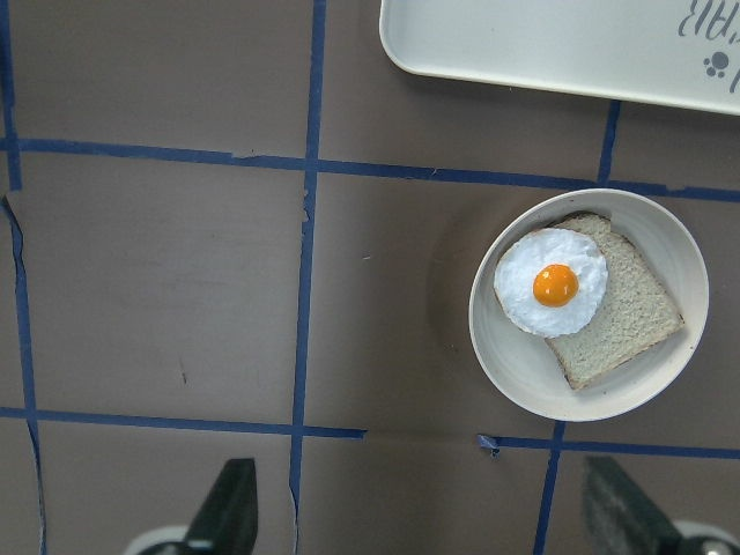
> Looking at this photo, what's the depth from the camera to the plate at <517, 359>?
About 472 millimetres.
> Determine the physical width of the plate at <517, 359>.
Best guess: 198 millimetres.
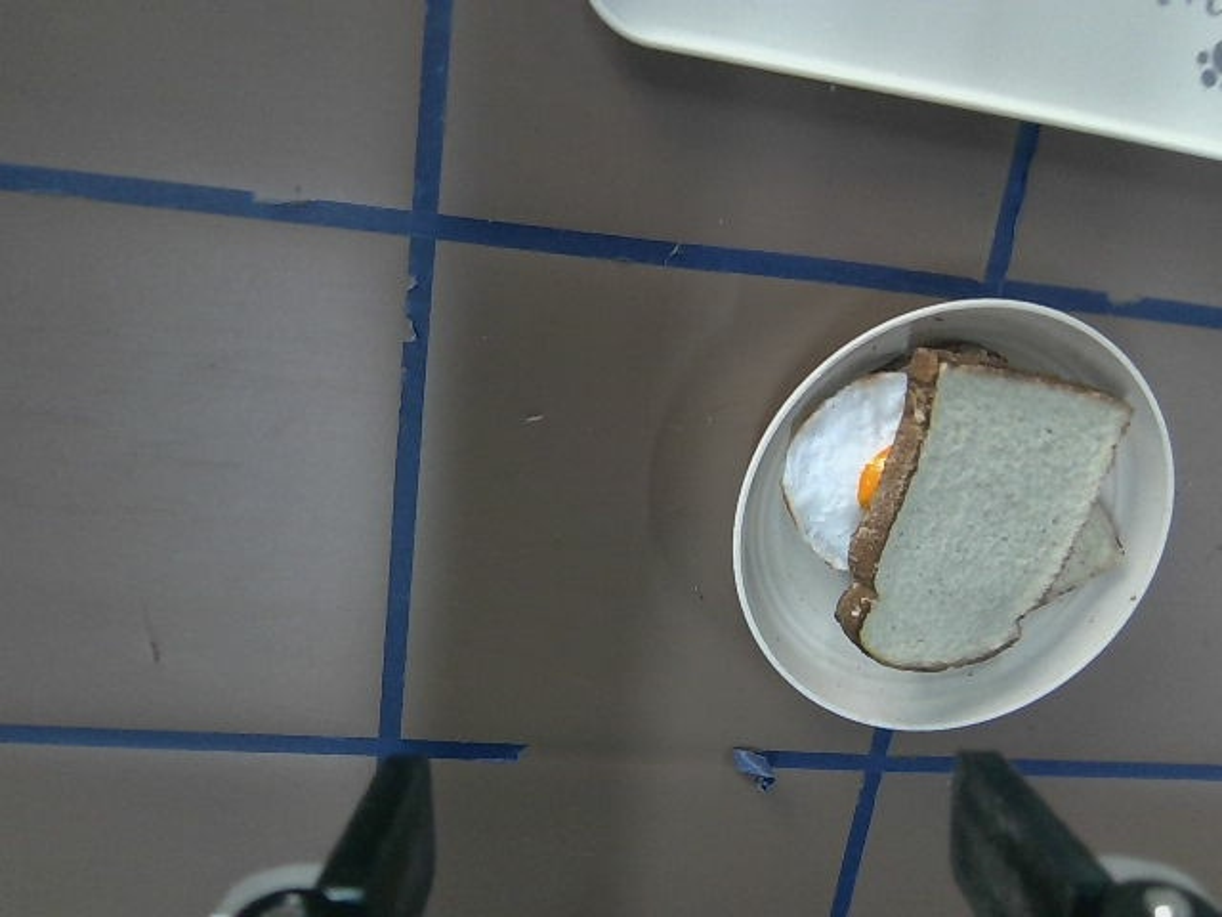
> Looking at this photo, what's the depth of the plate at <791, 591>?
About 359 millimetres.
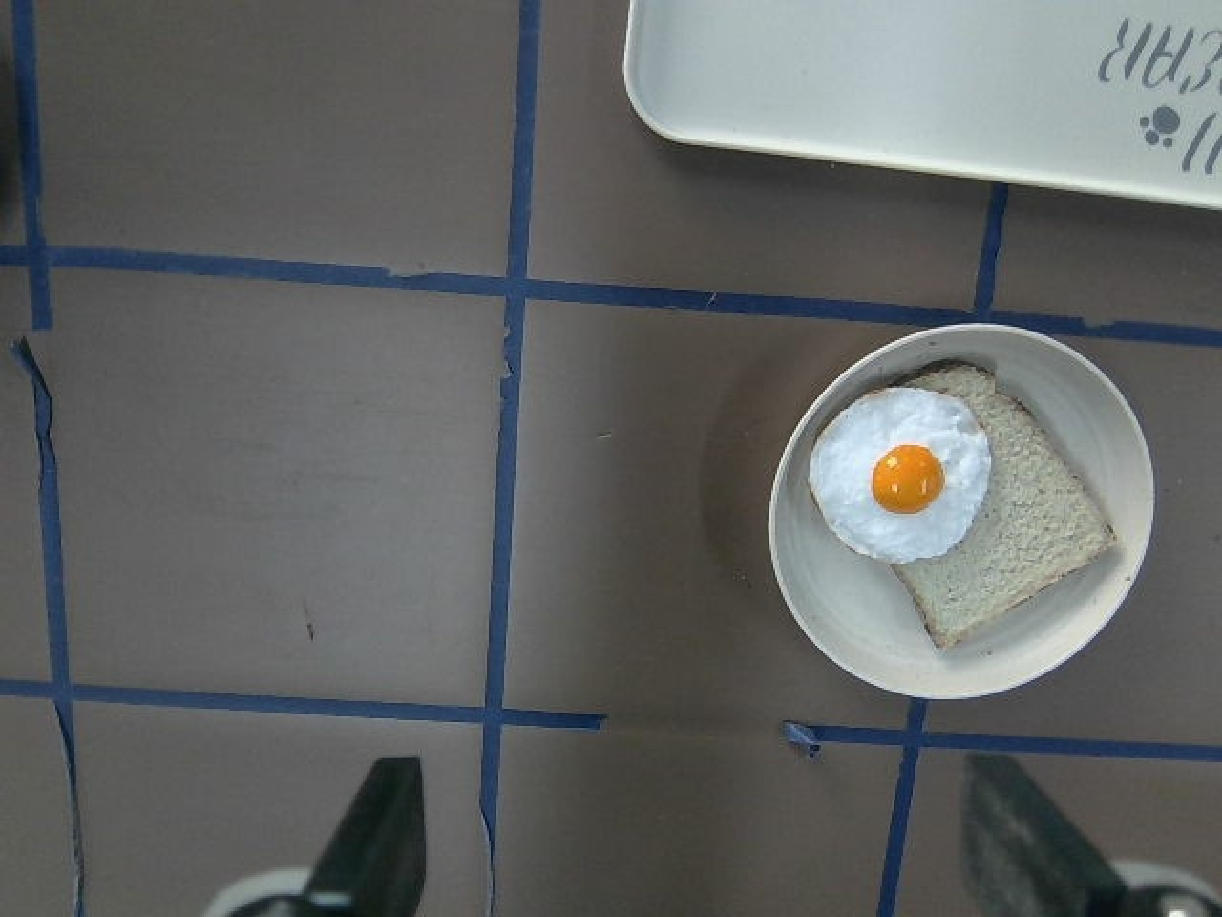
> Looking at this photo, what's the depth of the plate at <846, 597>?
About 484 millimetres.
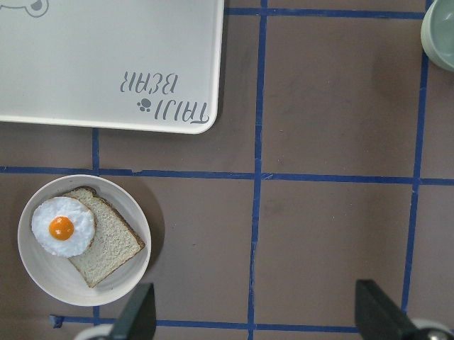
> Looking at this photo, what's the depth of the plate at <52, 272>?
About 505 millimetres.
